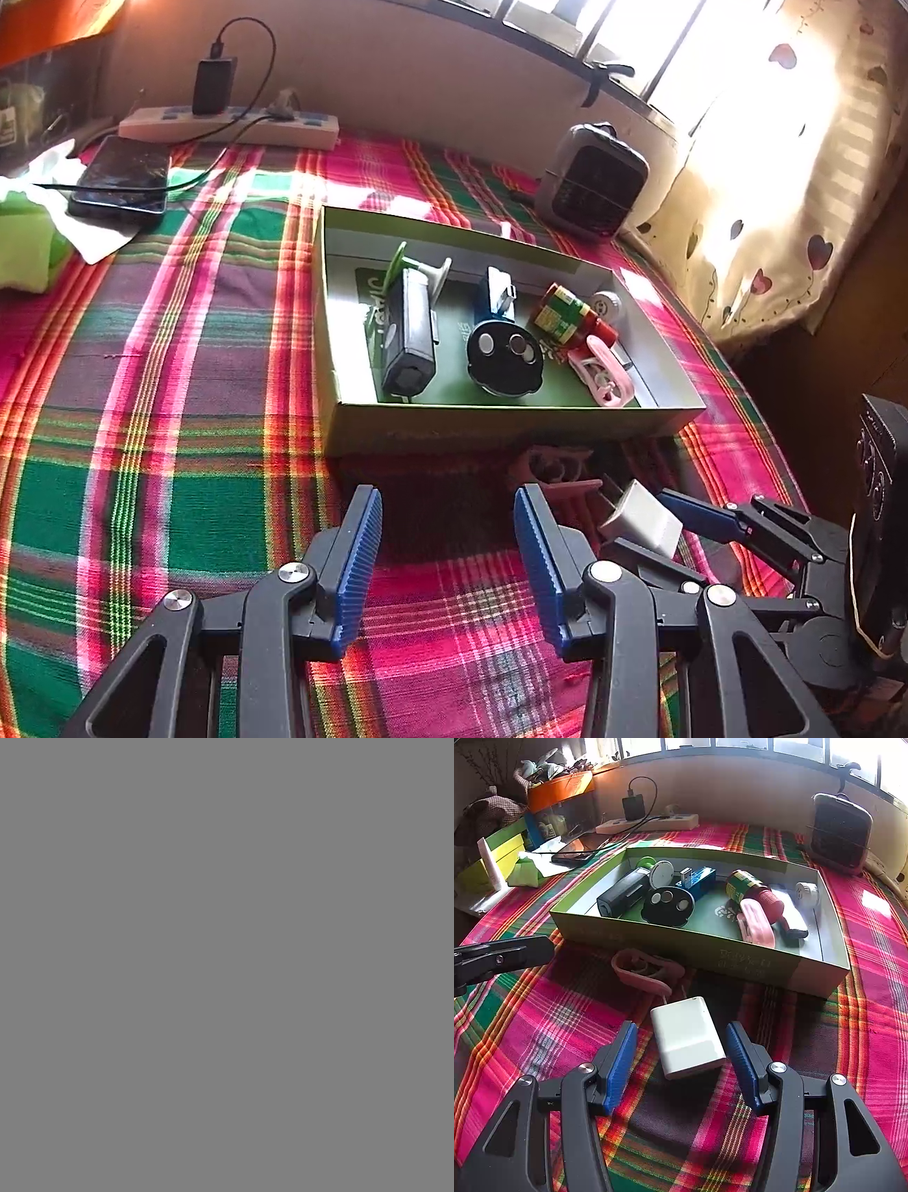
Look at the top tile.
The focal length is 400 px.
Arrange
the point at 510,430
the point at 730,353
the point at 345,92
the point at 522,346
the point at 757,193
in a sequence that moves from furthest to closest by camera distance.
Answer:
1. the point at 730,353
2. the point at 757,193
3. the point at 345,92
4. the point at 522,346
5. the point at 510,430

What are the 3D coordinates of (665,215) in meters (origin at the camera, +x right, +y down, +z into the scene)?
(0.381, -0.281, 0.612)

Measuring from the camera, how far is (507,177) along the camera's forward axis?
53.8cm

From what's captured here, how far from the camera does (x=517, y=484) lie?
0.549ft

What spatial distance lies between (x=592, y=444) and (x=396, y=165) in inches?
14.52

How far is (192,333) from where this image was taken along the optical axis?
165 millimetres

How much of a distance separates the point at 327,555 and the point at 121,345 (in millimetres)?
154

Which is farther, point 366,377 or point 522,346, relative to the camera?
point 522,346

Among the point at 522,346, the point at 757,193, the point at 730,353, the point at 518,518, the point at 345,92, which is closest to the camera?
the point at 518,518

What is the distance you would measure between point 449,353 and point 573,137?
1.101ft

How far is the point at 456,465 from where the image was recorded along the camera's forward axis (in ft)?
0.578

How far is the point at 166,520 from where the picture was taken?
10.9 centimetres

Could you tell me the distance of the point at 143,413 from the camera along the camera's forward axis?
130 millimetres

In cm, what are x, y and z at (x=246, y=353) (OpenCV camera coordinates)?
(-9.8, -0.9, 17.1)

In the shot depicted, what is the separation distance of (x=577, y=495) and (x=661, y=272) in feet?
1.633

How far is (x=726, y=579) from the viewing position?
188 millimetres

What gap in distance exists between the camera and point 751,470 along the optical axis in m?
0.285

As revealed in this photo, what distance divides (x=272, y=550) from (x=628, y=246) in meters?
0.602

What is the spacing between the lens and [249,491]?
0.430 feet

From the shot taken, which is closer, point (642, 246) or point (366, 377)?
point (366, 377)

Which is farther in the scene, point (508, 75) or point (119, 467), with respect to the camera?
point (508, 75)

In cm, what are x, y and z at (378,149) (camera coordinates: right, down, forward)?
(-9.0, -26.9, 43.3)

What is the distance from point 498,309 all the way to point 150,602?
0.220 metres
